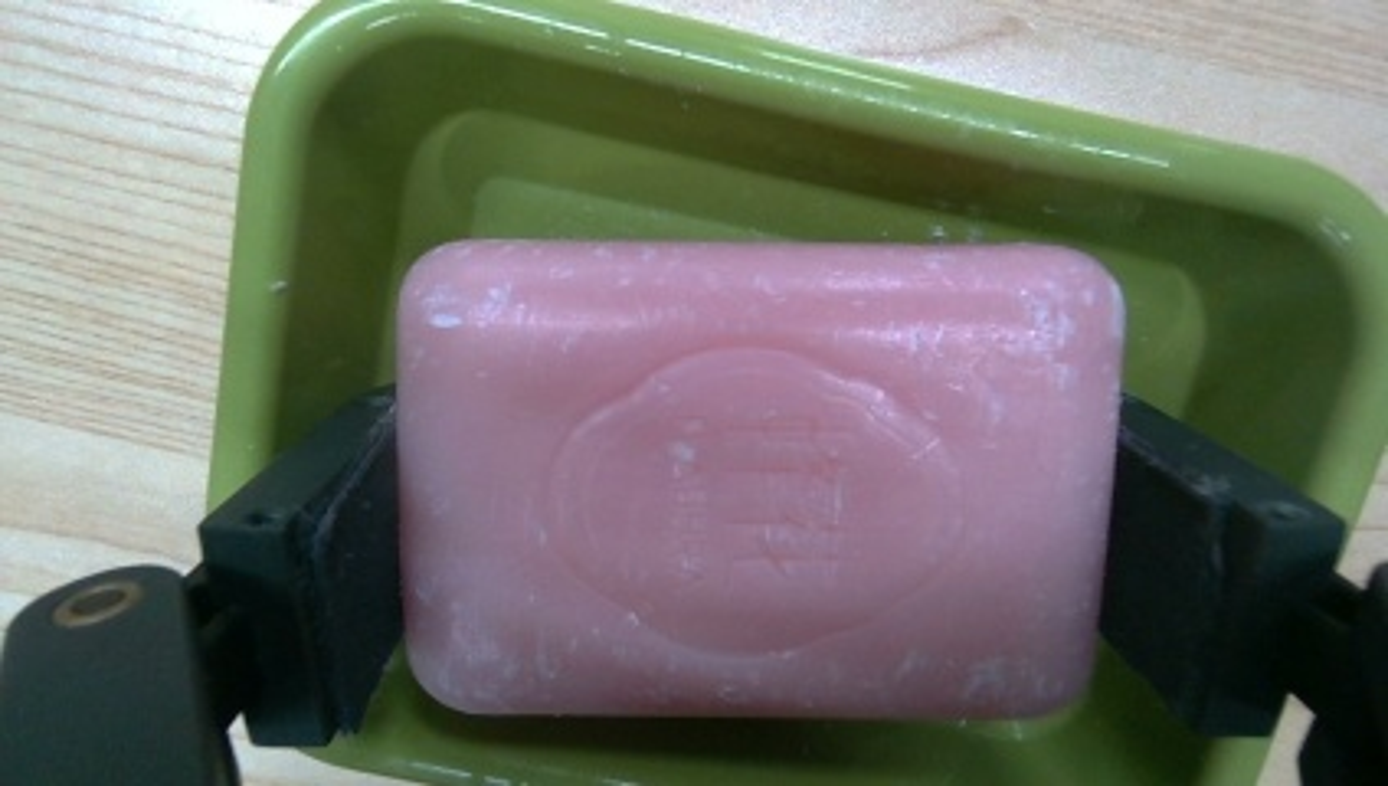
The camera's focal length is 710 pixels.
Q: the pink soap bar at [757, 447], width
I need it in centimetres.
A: I'd put it at 4.7 cm.
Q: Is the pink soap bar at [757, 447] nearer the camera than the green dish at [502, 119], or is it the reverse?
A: The pink soap bar is in front.
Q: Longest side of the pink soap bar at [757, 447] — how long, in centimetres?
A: I'd put the pink soap bar at [757, 447] at 7.1 cm.
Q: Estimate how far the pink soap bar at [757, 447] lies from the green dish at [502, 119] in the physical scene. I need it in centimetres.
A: Close to 5.6 cm.
